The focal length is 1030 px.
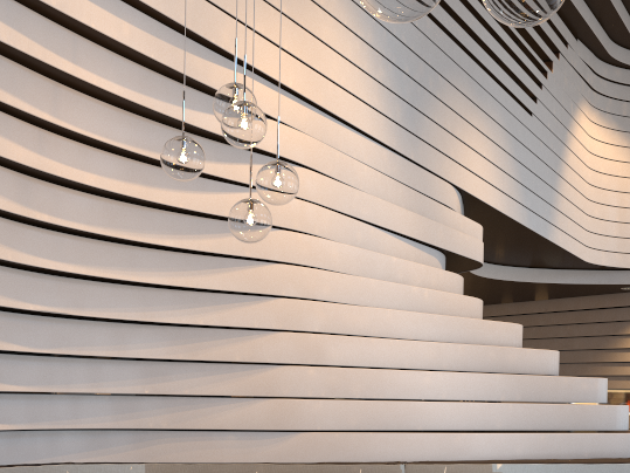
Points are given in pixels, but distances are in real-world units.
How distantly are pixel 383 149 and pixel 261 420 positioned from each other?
2.16 m

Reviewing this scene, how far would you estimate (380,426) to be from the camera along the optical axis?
227 inches

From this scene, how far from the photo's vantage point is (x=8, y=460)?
4871mm

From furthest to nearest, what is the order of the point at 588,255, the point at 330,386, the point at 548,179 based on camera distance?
the point at 588,255
the point at 548,179
the point at 330,386

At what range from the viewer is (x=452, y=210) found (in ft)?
26.3

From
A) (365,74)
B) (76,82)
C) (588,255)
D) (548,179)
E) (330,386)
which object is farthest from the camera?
(588,255)

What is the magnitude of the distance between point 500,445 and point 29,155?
3.26 meters

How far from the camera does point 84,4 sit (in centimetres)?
427

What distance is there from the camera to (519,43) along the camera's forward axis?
9843 mm

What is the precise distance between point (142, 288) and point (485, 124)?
4354 millimetres

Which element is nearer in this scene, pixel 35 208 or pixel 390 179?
pixel 35 208

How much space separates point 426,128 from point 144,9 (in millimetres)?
3201

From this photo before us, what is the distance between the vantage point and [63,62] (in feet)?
13.9

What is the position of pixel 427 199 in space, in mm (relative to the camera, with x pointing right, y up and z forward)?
(794, 252, 7446)

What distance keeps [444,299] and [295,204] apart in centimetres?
158

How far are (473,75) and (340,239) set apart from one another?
288cm

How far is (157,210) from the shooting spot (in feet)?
16.7

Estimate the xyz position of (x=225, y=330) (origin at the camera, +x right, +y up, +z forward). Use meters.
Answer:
(-0.47, -0.49, 5.41)

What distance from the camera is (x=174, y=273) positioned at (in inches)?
204

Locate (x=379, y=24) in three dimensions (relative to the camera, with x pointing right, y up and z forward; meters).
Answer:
(0.40, 1.29, 6.77)

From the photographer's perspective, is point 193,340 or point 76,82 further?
point 193,340

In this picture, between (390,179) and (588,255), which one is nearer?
(390,179)

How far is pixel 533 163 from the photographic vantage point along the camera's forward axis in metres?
10.0
